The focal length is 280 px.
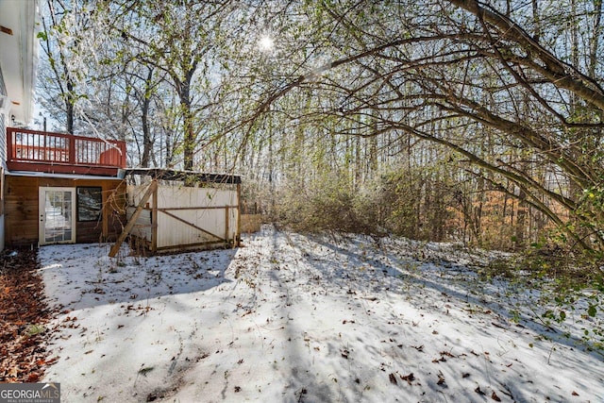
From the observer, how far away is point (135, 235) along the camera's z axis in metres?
8.57

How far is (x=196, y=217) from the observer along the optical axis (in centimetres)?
837

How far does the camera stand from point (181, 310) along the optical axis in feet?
13.5

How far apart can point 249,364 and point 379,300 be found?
266 centimetres

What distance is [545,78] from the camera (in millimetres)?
2848

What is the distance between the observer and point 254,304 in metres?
4.46

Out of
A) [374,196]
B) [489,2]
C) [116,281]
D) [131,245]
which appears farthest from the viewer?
[374,196]

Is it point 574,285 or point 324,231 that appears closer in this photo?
point 574,285

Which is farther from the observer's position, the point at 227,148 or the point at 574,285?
the point at 227,148

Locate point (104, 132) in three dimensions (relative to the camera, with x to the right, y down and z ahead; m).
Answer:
(-10.22, -3.56, 14.45)

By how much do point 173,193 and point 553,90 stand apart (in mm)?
8034

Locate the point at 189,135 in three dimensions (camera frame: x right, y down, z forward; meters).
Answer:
(-1.26, -0.74, 3.12)

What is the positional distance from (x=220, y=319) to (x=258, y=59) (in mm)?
3394

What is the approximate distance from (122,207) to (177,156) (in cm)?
767

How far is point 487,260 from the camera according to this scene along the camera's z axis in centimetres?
592

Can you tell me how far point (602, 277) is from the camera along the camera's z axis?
2.05 metres

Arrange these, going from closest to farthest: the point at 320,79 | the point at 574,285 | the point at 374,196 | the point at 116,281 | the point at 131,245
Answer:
the point at 574,285, the point at 320,79, the point at 116,281, the point at 131,245, the point at 374,196

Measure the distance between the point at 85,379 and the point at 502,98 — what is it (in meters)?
5.68

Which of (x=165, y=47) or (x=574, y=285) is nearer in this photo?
(x=574, y=285)

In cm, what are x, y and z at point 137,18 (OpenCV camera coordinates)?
(-152, -169, 258)

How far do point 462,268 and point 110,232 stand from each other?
1033 cm

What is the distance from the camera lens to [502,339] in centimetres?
345

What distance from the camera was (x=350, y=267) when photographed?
6871 mm
